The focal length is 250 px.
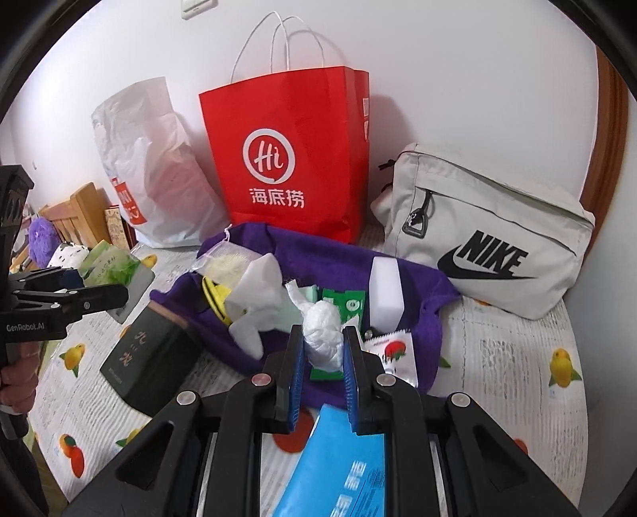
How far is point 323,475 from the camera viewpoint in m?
0.129

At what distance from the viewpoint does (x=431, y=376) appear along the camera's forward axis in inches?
7.95

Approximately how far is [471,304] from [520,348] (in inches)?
3.97

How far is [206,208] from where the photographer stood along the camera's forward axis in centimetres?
39.8

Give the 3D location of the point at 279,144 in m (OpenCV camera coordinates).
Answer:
(-0.059, -0.166, 0.289)

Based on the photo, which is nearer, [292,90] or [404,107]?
[292,90]

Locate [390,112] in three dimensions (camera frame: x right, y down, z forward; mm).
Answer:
(109, -258, 330)

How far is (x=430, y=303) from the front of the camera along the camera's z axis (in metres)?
0.267

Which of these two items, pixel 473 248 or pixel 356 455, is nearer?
pixel 356 455

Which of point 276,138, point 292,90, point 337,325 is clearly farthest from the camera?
point 276,138

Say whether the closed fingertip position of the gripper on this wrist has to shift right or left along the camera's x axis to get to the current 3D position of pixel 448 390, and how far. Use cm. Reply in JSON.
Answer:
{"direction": "right", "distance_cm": 13.4}

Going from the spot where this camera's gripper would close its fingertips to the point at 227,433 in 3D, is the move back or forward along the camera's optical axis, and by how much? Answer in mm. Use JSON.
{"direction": "back", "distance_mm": 79}

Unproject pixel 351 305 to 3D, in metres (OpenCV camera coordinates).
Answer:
(0.035, 0.044, 0.305)

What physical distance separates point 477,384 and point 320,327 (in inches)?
8.60

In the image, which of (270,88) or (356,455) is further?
(270,88)

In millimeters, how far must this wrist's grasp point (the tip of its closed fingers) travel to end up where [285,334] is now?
154

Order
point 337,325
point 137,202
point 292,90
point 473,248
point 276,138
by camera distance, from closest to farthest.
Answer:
point 337,325 → point 292,90 → point 473,248 → point 276,138 → point 137,202

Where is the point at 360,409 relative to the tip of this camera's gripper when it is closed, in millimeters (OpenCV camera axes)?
(10, 7, -62)

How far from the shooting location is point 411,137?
0.349 meters

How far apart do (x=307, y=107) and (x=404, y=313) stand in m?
0.281

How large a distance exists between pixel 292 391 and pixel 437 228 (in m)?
0.277

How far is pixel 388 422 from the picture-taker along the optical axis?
6.2 centimetres

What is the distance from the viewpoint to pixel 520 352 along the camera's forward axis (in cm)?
23.2

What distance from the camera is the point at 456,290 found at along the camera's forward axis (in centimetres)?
29.5

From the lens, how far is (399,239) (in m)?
0.323

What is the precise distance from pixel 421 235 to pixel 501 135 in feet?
0.844

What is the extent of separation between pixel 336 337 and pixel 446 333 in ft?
0.682
